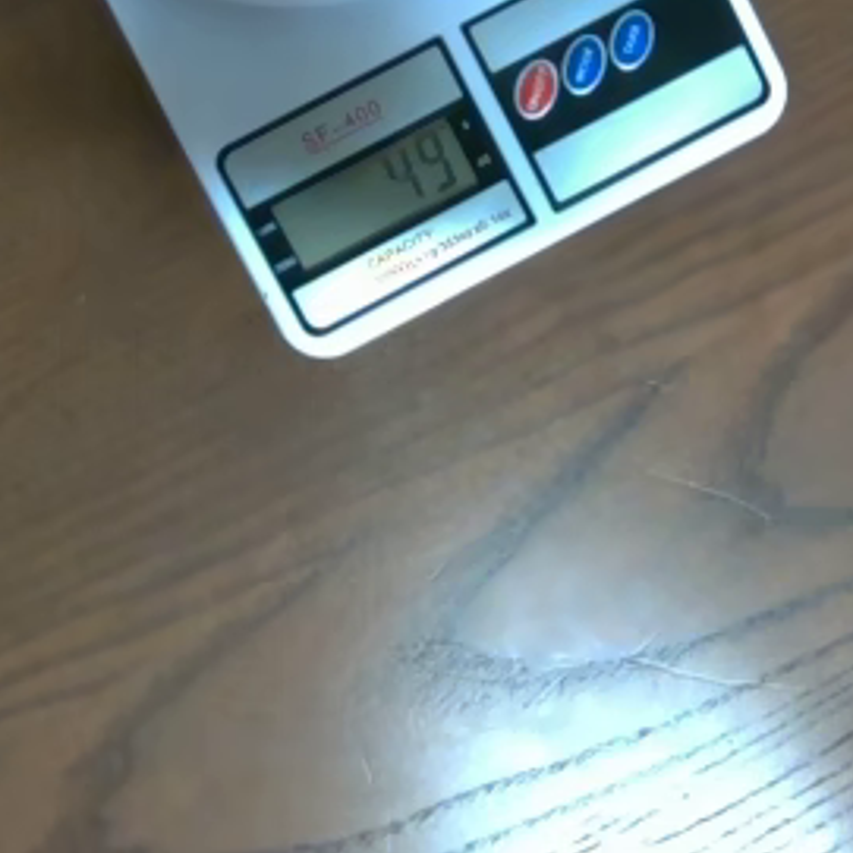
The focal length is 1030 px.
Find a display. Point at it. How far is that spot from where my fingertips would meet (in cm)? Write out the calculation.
Where the fingertips would meet: pixel (437, 656), depth ≈ 9.5 cm
Display: pixel (413, 177), depth ≈ 27.0 cm
Ahead = object depth - fingertip depth = 27.0 - 9.5 = 17.5 cm
Right of the fingertips ≈ -0.8 cm
Down from the fingertips ≈ -6.4 cm
Distance = √(ahead² + right² + down²) = √(17.5² + (-0.8)² + (-6.4)²) = 18.7 cm
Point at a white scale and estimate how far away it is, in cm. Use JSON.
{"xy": [442, 26], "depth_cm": 26.9}
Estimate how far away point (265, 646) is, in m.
0.280
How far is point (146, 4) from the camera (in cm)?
26.7
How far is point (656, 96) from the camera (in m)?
0.273
